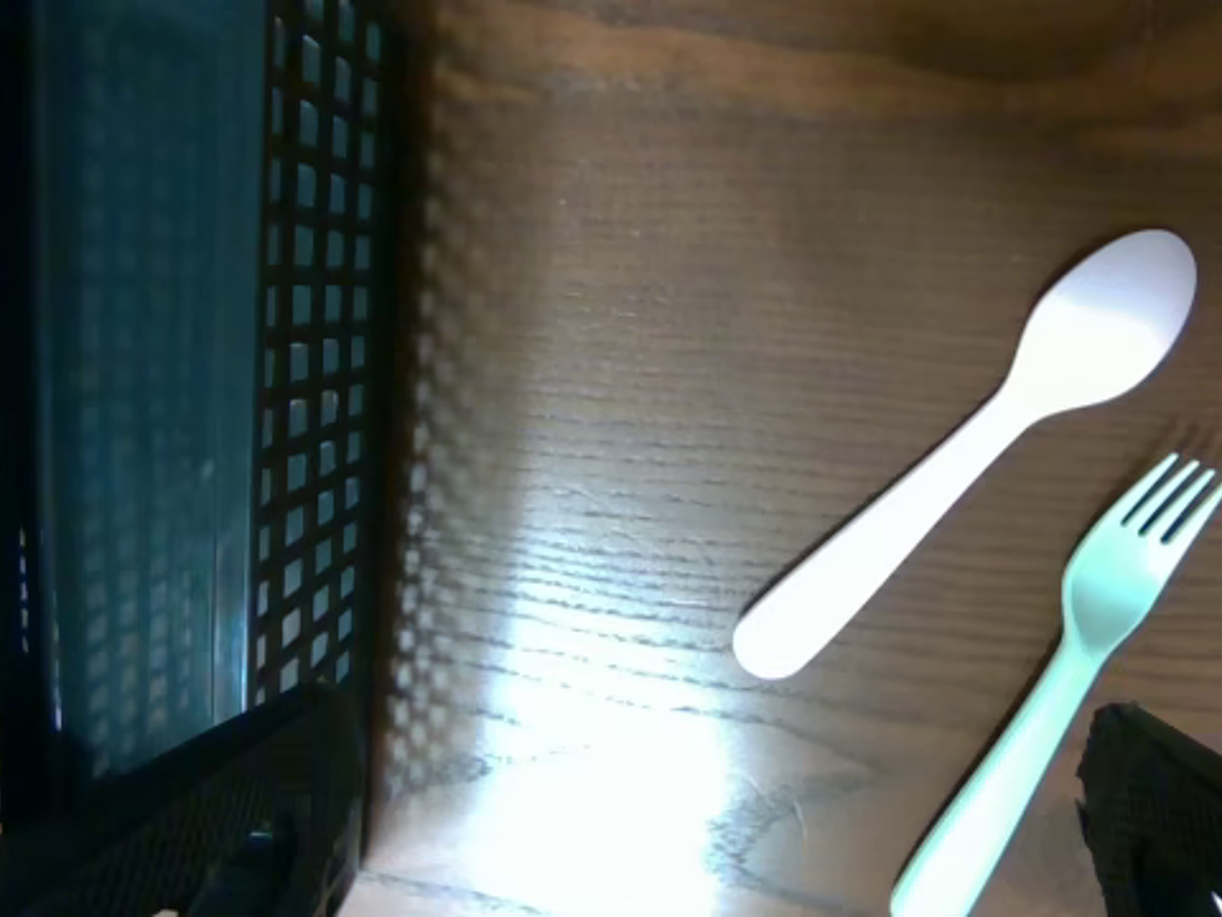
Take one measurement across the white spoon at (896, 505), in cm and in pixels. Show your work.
Physical span ≈ 15.9 cm
Edge pixels: (734, 644), (1190, 253)
Apparent span = sqrt((1190 - 734)^2 + (644 - 253)^2) = 601 px
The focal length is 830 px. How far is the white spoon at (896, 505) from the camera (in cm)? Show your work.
Depth = focal length * physical span / apparent span = 830 * 15.9 / 601 = 22.0 cm
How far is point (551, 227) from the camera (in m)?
0.22
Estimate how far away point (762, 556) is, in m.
0.23
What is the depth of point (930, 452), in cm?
22.5
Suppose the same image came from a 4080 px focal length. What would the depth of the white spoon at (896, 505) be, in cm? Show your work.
Depth = focal length * physical span / apparent span = 4080 * 15.9 / 601 = 107.9 cm
